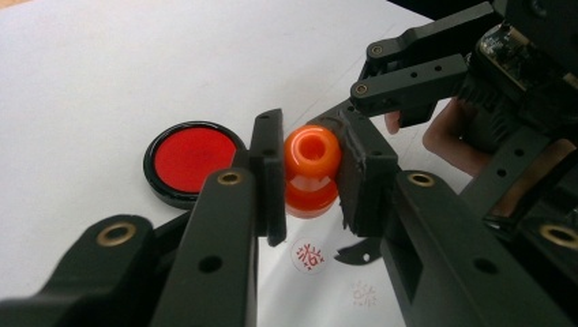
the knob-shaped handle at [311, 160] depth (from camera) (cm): 11
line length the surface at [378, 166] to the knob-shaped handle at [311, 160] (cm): 3
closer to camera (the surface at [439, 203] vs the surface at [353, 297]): surface at [439, 203]
